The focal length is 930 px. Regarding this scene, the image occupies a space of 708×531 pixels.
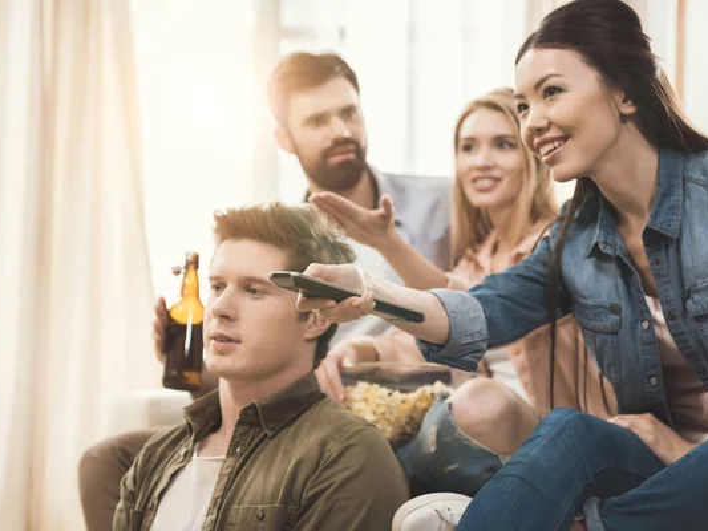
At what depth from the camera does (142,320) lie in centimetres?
251

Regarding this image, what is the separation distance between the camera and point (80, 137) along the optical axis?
8.22ft

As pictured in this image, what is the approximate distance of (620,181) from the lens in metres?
1.54

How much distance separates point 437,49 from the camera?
2.42m

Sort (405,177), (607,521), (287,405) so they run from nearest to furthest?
1. (607,521)
2. (287,405)
3. (405,177)

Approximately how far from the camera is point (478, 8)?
243 cm

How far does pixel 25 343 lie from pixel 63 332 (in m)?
0.10

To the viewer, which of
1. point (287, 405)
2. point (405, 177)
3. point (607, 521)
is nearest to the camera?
point (607, 521)

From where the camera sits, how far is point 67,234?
2487 mm

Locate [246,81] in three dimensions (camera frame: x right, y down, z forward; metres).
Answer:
(-0.29, -0.49, 2.47)

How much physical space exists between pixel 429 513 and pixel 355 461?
17 cm

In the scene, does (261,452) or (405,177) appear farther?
(405,177)

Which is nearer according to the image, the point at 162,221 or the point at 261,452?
the point at 261,452

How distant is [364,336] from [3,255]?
39.7 inches

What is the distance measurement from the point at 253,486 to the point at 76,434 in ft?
3.94

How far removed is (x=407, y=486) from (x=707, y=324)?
532mm

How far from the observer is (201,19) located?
8.19 ft

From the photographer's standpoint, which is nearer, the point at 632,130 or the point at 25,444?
the point at 632,130

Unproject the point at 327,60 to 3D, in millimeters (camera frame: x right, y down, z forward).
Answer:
(-68, -526, 2385)

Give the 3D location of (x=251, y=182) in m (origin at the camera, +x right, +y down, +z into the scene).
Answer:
(-0.27, -0.22, 2.44)

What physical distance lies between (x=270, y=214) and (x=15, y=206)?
3.74 ft

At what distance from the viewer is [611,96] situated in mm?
1539

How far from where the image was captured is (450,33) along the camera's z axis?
2427 millimetres
